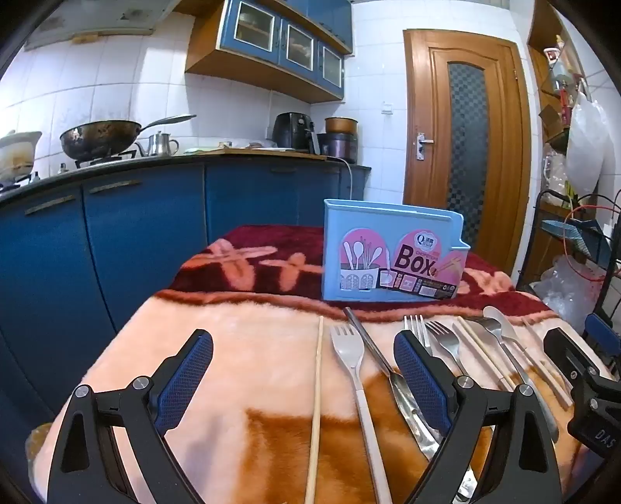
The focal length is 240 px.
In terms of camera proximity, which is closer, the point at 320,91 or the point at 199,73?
the point at 199,73

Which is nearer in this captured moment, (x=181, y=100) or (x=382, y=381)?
(x=382, y=381)

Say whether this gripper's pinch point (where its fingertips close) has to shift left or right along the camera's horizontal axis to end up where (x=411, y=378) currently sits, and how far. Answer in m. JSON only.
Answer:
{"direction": "right", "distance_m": 0.046}

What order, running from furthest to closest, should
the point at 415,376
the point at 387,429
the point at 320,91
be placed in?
the point at 320,91 → the point at 387,429 → the point at 415,376

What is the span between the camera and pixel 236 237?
464 mm

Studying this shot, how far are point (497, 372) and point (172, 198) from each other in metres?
0.758

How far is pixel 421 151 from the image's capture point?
4.040ft

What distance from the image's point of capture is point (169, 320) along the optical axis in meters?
0.210

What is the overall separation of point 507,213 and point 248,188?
1472mm

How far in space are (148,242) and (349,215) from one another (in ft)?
1.904

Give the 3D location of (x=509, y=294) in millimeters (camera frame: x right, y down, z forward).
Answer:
(322, 45, 274)

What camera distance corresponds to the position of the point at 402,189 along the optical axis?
1470 mm

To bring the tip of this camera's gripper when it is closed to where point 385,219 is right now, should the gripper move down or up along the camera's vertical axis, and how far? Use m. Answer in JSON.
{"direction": "up", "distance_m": 0.082}

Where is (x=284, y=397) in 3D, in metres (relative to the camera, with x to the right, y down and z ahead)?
(-0.014, 0.090, 0.145)

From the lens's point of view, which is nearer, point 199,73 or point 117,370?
point 117,370

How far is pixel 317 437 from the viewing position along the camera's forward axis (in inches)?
4.55

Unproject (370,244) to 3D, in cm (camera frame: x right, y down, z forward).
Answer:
(6.8, -2.2, 24.5)

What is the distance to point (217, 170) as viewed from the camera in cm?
68.1

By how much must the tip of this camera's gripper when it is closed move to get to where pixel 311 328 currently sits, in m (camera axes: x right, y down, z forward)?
(0.005, 0.023, 0.085)

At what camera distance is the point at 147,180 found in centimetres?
50.7

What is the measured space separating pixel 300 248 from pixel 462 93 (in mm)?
1523

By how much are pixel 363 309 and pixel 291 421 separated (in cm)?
15.0

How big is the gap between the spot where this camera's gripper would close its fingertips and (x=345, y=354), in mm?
66

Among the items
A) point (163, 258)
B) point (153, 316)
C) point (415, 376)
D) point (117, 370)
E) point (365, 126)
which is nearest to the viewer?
point (415, 376)

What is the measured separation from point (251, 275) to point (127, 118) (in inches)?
41.29

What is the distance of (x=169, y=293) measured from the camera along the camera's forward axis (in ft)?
0.851

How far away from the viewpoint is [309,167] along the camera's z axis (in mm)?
1049
